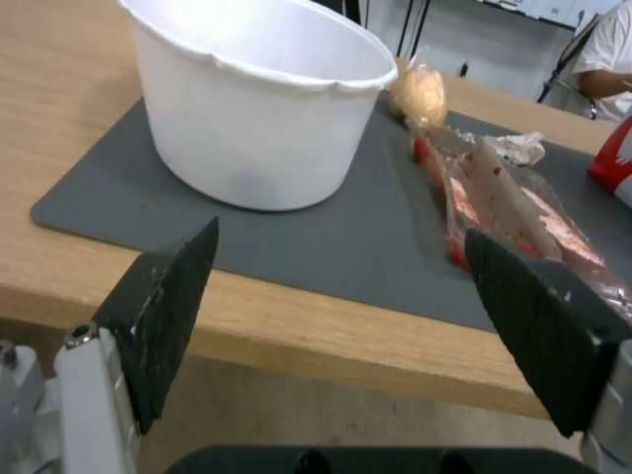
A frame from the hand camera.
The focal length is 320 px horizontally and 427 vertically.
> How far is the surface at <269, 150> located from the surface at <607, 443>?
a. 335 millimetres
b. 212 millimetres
b.
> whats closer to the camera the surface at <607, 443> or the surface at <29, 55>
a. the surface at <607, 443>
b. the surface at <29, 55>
a.
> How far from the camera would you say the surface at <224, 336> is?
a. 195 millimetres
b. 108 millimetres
a.
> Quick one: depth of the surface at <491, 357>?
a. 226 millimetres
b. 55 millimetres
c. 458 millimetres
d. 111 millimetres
a.
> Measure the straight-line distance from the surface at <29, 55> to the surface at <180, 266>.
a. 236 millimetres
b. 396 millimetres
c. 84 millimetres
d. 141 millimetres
b.
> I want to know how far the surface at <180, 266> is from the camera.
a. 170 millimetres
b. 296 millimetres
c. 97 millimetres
c.
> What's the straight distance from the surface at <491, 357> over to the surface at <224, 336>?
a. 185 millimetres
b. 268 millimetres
a.
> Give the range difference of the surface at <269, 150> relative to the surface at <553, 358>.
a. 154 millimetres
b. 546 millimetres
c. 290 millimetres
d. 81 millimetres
a.
